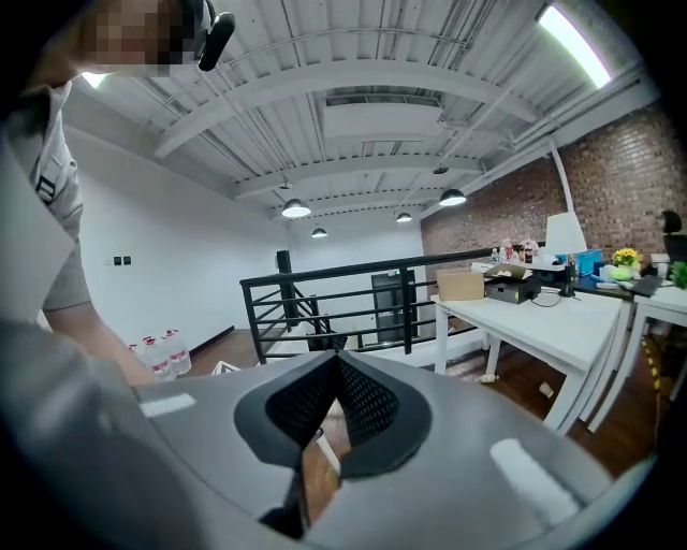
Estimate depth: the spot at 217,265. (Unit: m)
2.477 metres from the camera.
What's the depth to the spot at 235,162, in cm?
Close to 221.6 centimetres.
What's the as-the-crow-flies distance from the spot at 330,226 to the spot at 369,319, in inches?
Straight line: 158.7 inches.
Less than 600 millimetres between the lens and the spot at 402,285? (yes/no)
no
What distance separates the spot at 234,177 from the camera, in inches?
The spot at 234,177 sits about 105.9 inches away.
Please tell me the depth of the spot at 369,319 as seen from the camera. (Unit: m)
Approximately 6.398 metres.
